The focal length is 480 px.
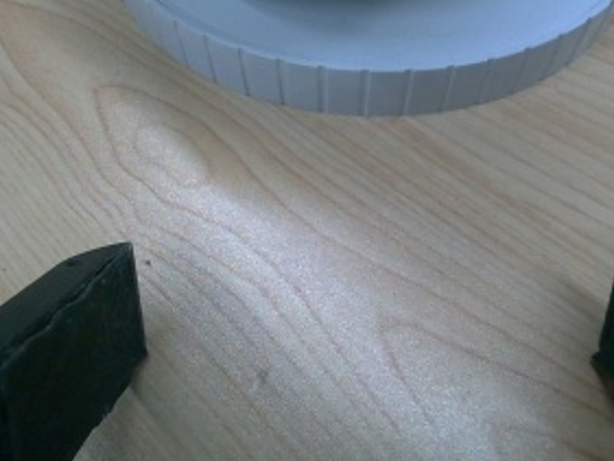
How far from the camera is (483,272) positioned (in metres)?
0.101

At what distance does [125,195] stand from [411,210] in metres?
0.067

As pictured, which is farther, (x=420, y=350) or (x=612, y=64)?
(x=612, y=64)

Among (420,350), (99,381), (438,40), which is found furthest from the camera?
(438,40)

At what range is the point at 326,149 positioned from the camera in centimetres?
11.7

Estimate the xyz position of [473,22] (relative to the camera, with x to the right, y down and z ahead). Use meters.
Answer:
(0.042, -0.052, 0.117)

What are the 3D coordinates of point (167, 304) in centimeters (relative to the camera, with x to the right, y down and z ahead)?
(-2.9, 1.6, 10.1)

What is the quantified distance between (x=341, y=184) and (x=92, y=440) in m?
0.073

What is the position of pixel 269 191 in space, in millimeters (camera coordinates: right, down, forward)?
(-9, -9, 113)

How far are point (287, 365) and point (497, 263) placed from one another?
0.164ft

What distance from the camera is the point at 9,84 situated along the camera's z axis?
13.2 cm

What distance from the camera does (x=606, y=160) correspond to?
0.112 meters

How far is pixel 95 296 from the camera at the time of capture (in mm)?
71

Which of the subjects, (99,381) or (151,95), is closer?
(99,381)

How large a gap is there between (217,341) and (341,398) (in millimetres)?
27

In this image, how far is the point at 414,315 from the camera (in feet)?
0.319

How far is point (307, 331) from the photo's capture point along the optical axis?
9.7cm

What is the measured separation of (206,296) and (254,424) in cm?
2.8

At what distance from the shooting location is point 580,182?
0.110 meters

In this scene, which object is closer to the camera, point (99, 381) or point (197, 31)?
point (99, 381)

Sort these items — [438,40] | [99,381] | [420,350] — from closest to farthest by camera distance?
[99,381] → [420,350] → [438,40]

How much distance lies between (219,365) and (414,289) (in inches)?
1.68

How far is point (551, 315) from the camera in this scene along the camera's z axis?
3.77 inches
